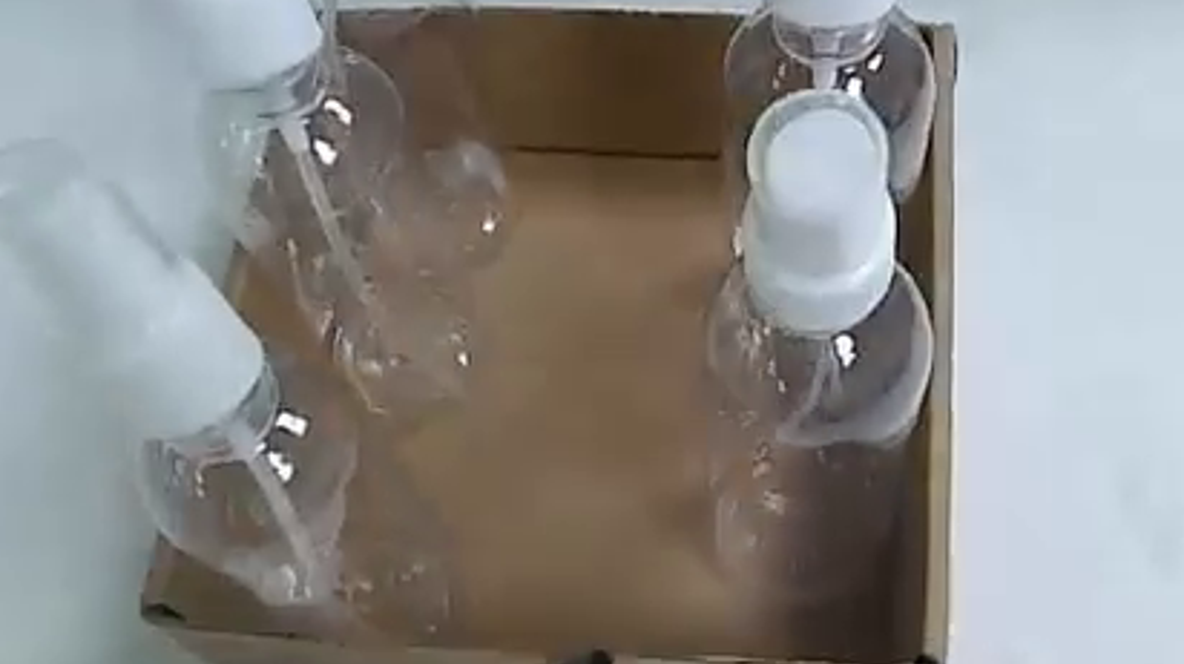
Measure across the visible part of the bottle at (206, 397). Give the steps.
Real size ≈ 3.0 cm
Edges: (138, 475), (258, 339)
Apparent size = √((258 − 138)² + (475 − 339)²) = 181 px
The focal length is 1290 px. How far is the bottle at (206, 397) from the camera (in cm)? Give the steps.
Distance from the camera = focal length × real size / apparent size = 1290 × 3.0 / 181 = 21.4 cm
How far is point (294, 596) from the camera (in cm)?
23.8
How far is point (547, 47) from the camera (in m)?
0.315
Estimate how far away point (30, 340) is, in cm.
32.7
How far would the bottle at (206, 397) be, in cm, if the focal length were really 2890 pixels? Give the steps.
Distance from the camera = focal length × real size / apparent size = 2890 × 3.0 / 181 = 47.9 cm
